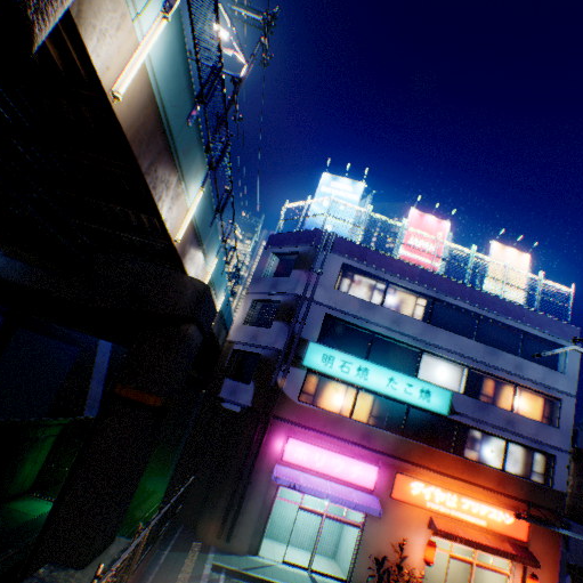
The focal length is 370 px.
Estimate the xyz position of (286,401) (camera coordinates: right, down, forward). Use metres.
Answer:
(-0.19, 5.22, 17.02)

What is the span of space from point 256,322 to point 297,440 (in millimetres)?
6867

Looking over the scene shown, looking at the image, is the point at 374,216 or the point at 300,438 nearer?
the point at 300,438

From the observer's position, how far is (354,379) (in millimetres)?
17577

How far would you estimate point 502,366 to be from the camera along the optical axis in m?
18.7

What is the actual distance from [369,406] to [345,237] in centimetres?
914

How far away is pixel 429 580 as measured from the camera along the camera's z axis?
18.0 m

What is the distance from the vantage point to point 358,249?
788 inches

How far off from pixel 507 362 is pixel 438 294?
202 inches

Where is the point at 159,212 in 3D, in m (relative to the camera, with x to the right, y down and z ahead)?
(-3.23, -1.91, 9.37)

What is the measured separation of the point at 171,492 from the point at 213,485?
285 cm

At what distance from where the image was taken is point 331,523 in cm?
1846

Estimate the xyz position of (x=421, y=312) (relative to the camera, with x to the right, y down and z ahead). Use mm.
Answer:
(7266, 1168, 19882)

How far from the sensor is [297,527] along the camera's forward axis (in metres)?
18.2

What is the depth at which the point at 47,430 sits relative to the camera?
2961 centimetres

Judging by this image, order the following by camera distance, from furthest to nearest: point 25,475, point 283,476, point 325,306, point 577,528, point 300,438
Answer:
point 25,475 → point 577,528 → point 325,306 → point 300,438 → point 283,476

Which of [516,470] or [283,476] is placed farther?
[516,470]

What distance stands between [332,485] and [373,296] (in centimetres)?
980

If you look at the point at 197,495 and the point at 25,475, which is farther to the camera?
the point at 25,475

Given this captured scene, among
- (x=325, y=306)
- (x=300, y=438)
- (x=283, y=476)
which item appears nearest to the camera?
(x=283, y=476)

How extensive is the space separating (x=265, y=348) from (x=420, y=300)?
29.7 feet

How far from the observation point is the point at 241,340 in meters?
19.6

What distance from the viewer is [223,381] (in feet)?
61.9
